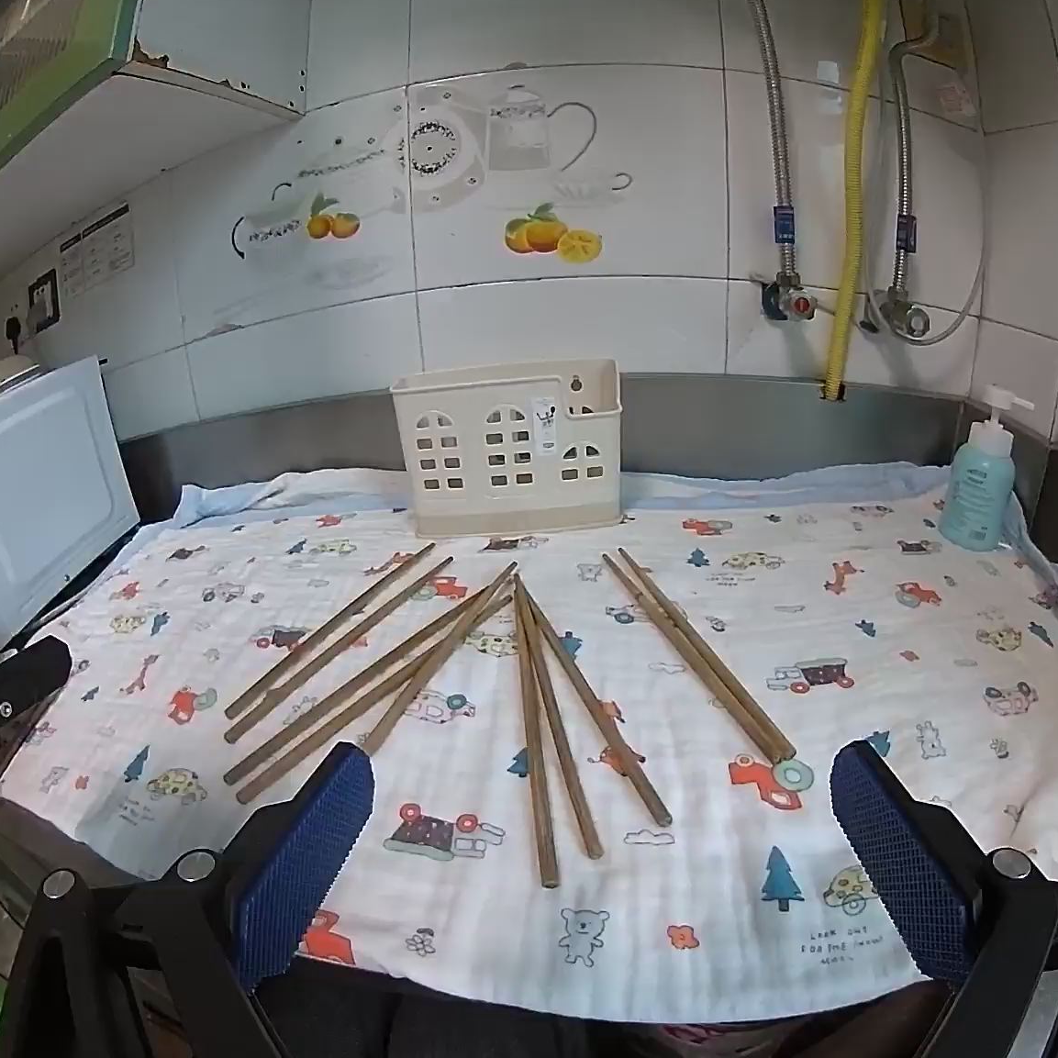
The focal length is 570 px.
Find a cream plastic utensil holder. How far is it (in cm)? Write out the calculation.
Position in the image: (508, 451)
Endpoints: (404, 459), (619, 440)
Size in the image = √((619 − 404)² + (459 − 440)²) = 216 px
Real size ≈ 18.8 cm
Distance from the camera = focal length × real size / size in the image = 570 × 18.8 / 216 = 49.6 cm
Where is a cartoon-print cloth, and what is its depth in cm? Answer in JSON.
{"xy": [855, 620], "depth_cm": 37.7}
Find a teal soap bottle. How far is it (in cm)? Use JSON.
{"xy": [983, 471], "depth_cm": 43.5}
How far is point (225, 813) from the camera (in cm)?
24.4
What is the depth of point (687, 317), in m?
0.55
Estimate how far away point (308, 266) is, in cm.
49.8
